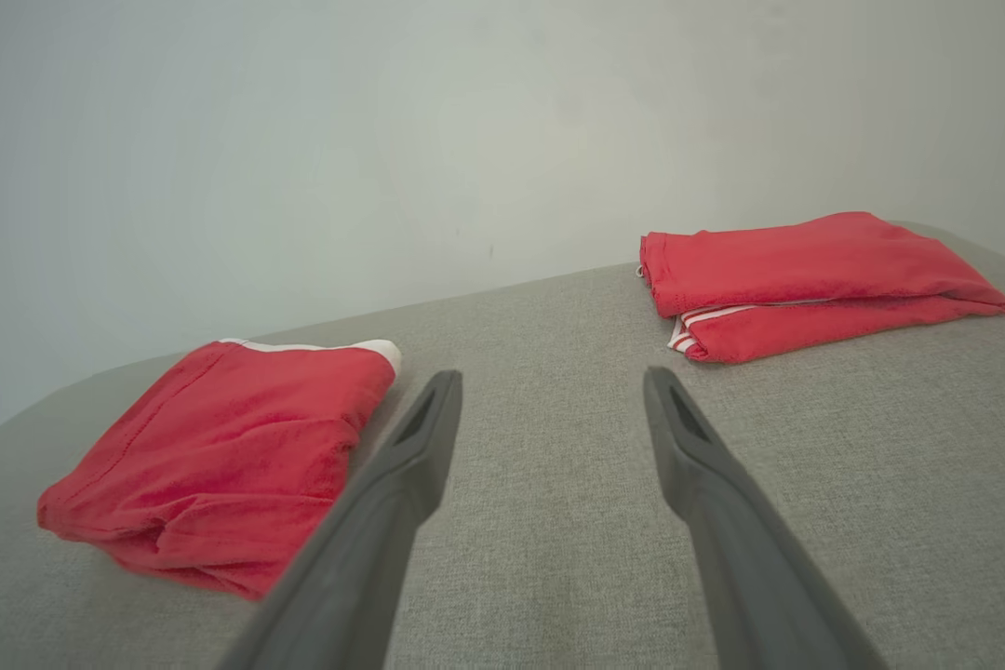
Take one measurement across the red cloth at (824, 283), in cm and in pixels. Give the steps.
Physical size: about 21.4 cm
Edges: (654, 301), (972, 268)
Size in the image = sqrt((972 - 654)^2 + (301 - 268)^2) = 320 px
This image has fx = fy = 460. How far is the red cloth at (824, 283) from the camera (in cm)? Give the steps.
Distance from the camera = focal length * physical size / size in the image = 460 * 21.4 / 320 = 30.8 cm
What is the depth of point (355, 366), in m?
0.288
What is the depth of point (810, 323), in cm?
28.5
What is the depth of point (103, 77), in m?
0.521
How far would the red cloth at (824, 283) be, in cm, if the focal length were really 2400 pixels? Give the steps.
Distance from the camera = focal length * physical size / size in the image = 2400 * 21.4 / 320 = 160.5 cm
